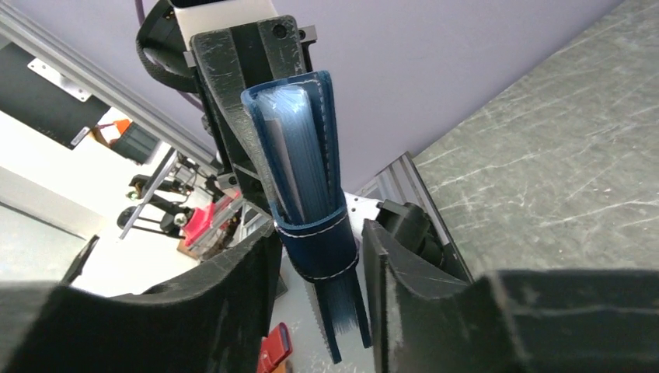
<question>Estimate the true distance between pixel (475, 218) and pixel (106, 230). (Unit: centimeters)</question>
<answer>Approximately 319.5cm</answer>
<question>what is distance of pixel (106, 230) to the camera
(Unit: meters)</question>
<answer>Approximately 2.855m</answer>
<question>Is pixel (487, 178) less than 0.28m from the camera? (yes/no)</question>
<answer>No</answer>
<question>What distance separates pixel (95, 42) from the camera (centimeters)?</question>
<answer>Approximately 57.1cm</answer>
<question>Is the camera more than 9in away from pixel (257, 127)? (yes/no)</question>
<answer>No</answer>
